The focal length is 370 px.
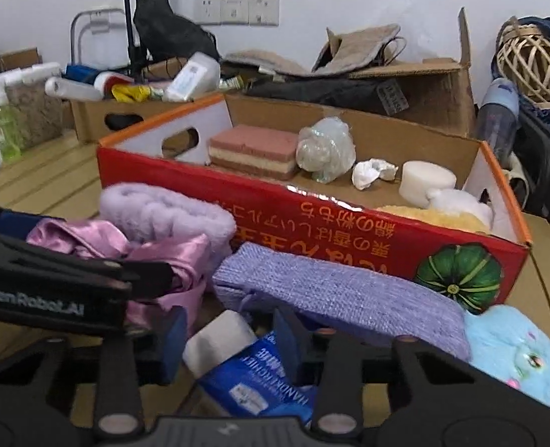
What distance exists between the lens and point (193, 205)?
9.08 inches

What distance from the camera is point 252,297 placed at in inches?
7.39

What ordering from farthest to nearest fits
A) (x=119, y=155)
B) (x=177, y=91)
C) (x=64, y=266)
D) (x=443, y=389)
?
1. (x=177, y=91)
2. (x=119, y=155)
3. (x=64, y=266)
4. (x=443, y=389)

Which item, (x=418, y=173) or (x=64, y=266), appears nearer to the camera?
(x=64, y=266)

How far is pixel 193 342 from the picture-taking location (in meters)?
0.177

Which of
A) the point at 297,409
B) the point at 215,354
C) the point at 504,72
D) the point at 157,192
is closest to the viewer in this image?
the point at 297,409

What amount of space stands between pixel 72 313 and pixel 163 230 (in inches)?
4.64

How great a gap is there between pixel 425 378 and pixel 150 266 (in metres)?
0.136

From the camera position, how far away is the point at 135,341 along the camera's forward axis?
0.283 feet

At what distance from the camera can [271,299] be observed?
0.183 metres

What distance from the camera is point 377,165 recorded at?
0.398 metres

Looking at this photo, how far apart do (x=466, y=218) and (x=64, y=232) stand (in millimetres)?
255

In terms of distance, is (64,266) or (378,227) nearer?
(64,266)

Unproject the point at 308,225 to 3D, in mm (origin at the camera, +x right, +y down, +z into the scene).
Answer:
(21, 1, 230)

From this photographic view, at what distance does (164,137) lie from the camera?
13.87 inches

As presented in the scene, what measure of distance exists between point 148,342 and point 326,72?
477 millimetres

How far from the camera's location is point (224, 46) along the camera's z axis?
97.3 centimetres

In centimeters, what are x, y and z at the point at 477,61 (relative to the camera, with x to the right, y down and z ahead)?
(51.8, -39.9, 77.2)

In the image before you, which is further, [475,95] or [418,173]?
[475,95]

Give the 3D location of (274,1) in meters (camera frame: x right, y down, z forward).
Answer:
(0.015, -0.592, 0.870)

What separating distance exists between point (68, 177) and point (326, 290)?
0.353 metres

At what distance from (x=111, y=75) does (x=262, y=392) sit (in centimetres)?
52.8

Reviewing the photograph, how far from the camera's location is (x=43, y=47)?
3.666ft
